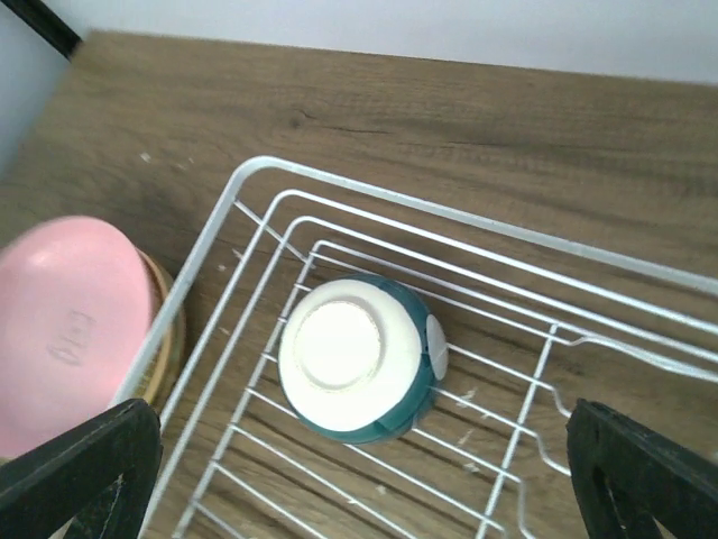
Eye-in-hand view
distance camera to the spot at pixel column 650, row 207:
31.6 cm
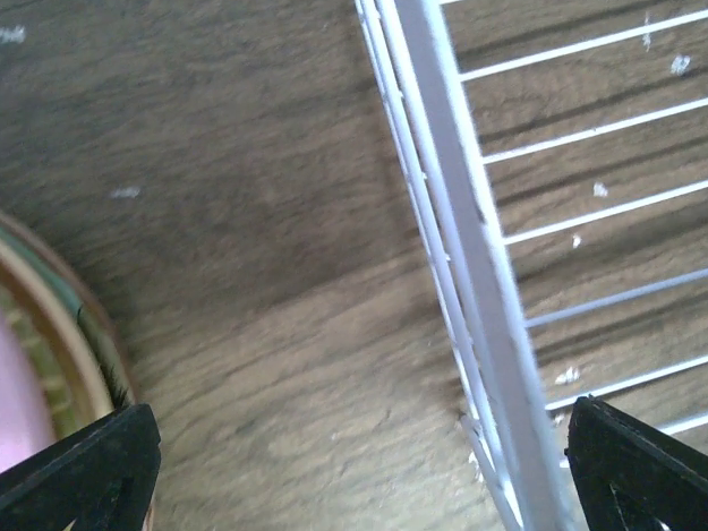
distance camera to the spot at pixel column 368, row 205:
16.9 cm
